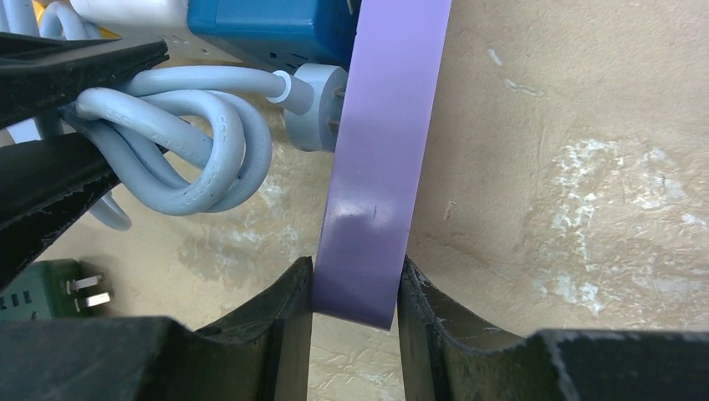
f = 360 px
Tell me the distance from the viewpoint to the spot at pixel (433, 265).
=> 18.3 cm
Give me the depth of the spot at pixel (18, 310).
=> 23.1 cm
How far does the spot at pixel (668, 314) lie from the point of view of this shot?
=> 14.8 cm
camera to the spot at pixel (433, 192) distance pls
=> 17.9 cm
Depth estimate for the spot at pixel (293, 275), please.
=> 11.9 cm
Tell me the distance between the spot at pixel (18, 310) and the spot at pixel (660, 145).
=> 36.3 cm
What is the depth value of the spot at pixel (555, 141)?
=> 15.8 cm
